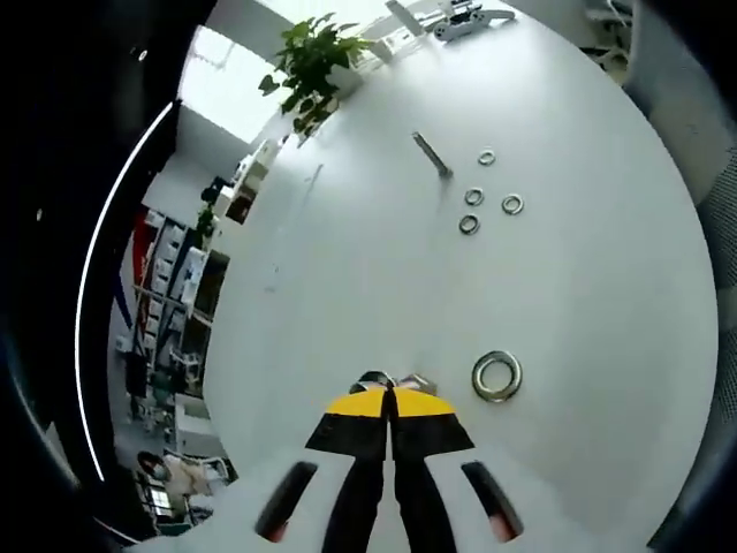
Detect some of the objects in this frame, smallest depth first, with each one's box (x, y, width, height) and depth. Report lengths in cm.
metal bolt: [397, 373, 41, 22]; 17.5 cm
metal bolt: [412, 131, 41, 46]; 23.0 cm
green potted plant: [195, 202, 20, 47]; 252.5 cm

